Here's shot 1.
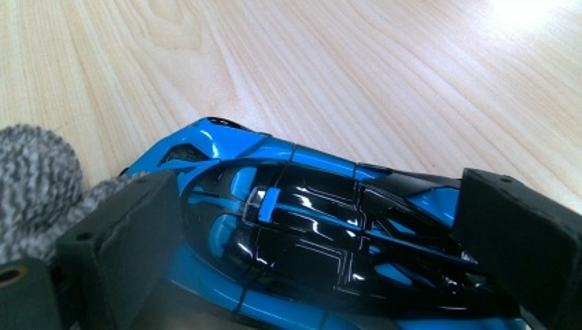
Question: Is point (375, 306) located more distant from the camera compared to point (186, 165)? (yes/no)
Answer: No.

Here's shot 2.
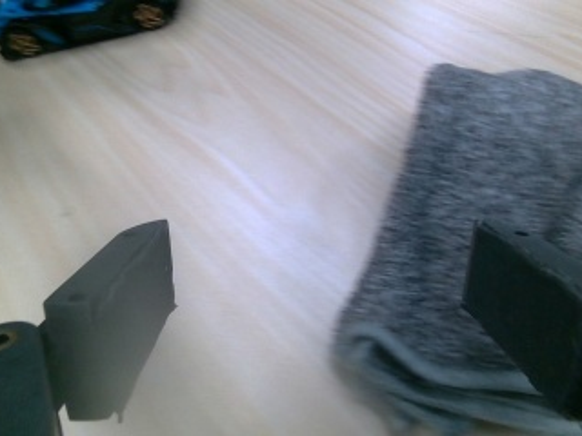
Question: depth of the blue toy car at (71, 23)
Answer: About 0.262 m.

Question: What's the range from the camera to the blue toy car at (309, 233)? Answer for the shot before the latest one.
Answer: About 0.088 m.

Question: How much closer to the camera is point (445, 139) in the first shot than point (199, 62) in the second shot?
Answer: 0.103 m.

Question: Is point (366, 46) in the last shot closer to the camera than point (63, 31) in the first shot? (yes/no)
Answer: No.

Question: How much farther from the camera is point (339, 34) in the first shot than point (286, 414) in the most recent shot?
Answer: 0.043 m.

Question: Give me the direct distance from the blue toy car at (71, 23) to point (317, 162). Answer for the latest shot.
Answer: About 0.200 m.

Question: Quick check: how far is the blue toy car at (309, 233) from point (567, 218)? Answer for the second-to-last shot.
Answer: About 0.059 m.

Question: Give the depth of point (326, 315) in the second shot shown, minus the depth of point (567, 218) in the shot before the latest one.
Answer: 0.100 m.

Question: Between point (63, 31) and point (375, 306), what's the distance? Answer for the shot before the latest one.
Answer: About 0.224 m.

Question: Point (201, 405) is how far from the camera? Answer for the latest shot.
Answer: About 0.150 m.

